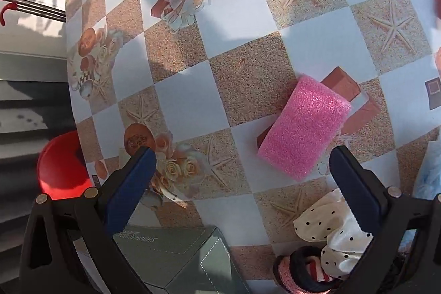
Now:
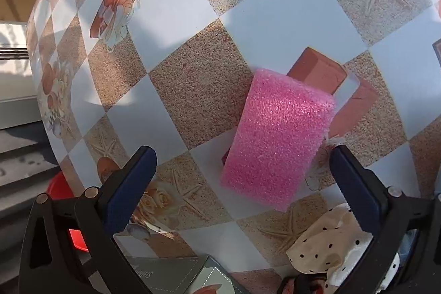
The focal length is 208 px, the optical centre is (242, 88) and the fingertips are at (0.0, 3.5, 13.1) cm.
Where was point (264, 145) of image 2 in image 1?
[298, 127]
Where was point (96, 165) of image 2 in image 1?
[125, 130]
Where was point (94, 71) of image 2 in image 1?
[150, 46]
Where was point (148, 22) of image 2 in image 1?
[217, 18]
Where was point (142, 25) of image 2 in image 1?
[210, 19]
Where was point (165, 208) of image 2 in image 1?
[189, 176]
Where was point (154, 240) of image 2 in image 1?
[164, 208]
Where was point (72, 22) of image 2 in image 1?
out of view
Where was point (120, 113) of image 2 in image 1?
[170, 87]
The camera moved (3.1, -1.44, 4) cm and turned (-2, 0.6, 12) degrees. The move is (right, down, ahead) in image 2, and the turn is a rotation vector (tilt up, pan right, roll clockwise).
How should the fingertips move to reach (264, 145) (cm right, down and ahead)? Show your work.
In image 1: (298, 127)
Lens distortion: too large to triangulate
Depth by eye ≈ 10.2 cm
Right of the camera = (x - centre x) * depth / focal length = (264 - 242) * 10.2 / 208 = 1.1 cm
Down from the camera = (y - centre y) * depth / focal length = (145 - 88) * 10.2 / 208 = 2.8 cm
From the fingertips = (right, down, depth) - fingertips = (1.1, 2.8, 10.2) - (0.0, 3.5, 13.1) = (1.1, -0.7, -2.9) cm
Between the fingers? maybe
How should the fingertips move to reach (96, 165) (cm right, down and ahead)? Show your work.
In image 1: (125, 130)
Lens distortion: too large to triangulate
Depth by eye ≈ 17.3 cm
Right of the camera ≈ -15.8 cm
Down from the camera ≈ 8.4 cm
From the fingertips = (right, down, depth) - fingertips = (-15.8, 8.4, 17.3) - (0.0, 3.5, 13.1) = (-15.8, 4.9, 4.2) cm
Between the fingers? no
